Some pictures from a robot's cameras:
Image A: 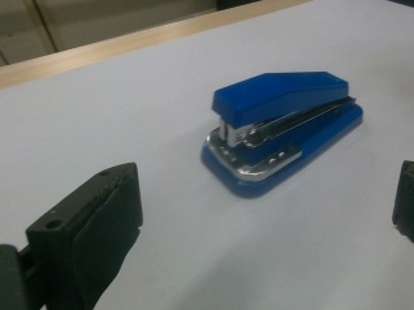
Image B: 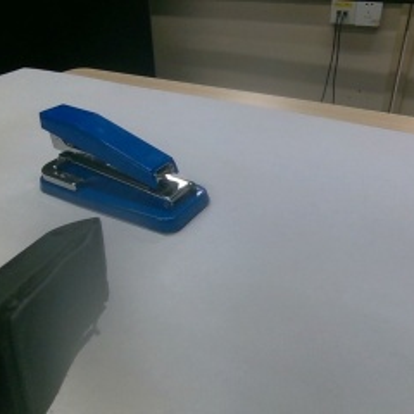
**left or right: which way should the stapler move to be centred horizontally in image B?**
Right

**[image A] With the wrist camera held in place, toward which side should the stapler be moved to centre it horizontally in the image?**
Left

